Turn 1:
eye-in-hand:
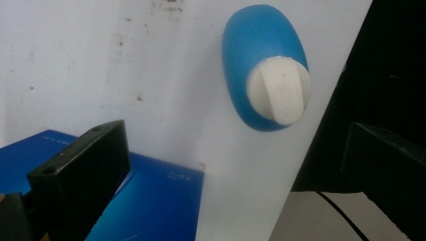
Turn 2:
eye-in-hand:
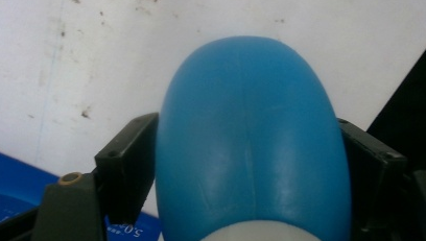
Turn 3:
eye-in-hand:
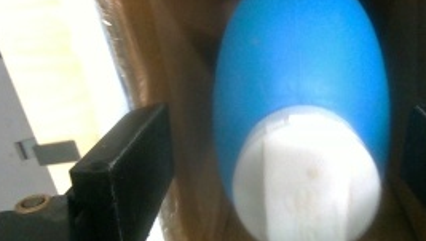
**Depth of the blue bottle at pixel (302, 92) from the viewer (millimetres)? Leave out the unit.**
70

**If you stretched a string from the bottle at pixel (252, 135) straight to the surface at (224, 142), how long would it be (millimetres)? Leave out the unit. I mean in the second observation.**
9

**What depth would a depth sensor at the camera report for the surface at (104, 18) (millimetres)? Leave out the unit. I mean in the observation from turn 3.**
103

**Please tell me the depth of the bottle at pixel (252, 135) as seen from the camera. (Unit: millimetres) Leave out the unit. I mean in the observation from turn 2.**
70

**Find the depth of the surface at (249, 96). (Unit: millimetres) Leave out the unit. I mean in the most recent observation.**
75

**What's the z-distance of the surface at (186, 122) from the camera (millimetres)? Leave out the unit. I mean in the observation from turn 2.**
75

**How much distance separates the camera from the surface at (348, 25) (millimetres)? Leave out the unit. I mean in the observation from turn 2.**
185

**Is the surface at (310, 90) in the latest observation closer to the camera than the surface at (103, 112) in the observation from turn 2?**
yes

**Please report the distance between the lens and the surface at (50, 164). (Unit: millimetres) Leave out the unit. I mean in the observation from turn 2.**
249

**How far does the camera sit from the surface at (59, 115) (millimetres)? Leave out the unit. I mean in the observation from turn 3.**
335

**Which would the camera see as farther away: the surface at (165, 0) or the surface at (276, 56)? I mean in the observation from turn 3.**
surface at (165, 0)

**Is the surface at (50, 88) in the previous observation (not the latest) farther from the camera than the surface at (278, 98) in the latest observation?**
yes

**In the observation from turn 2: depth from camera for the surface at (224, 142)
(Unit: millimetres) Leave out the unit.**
70

